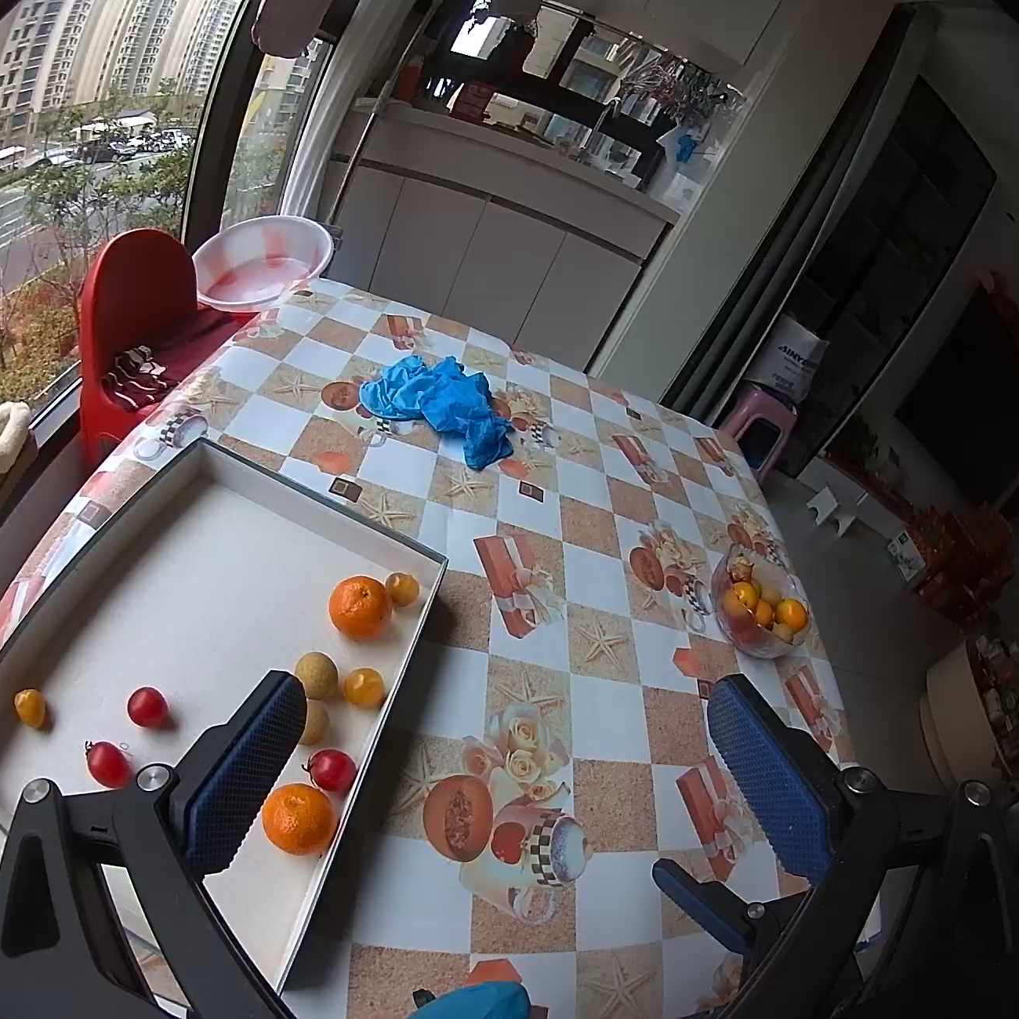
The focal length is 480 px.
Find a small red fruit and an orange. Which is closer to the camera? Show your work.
Small red fruit: at (331, 769), depth ~ 21.5 cm
Orange: at (357, 603), depth ~ 27.6 cm
Depths: 21.5 < 27.6
Closer: small red fruit
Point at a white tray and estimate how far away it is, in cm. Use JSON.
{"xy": [205, 585], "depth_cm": 26.8}
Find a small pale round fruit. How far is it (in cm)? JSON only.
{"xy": [318, 673], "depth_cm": 24.4}
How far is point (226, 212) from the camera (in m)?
1.018
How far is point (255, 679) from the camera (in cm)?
24.6
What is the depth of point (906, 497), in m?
2.435
